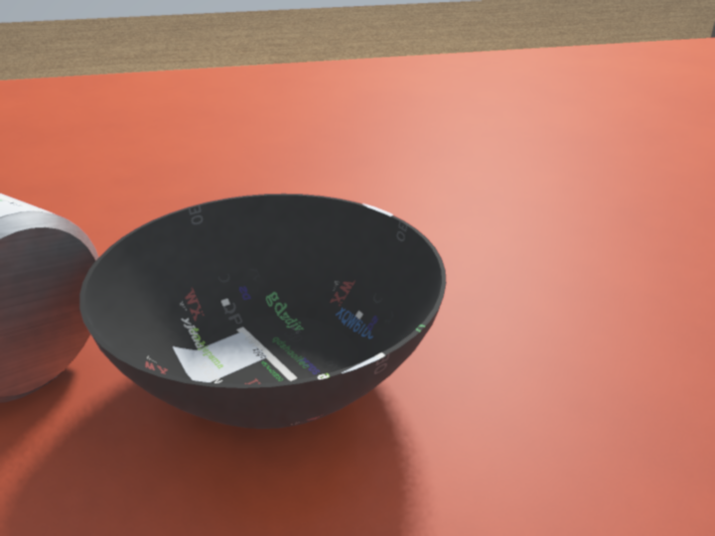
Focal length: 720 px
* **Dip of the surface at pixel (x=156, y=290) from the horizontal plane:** 55 deg
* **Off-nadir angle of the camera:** 59 deg
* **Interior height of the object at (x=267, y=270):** 4.0 cm
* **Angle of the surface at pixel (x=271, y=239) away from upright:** 32 deg
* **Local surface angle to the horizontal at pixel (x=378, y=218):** 78 deg
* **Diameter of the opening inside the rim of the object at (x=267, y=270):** 11.5 cm
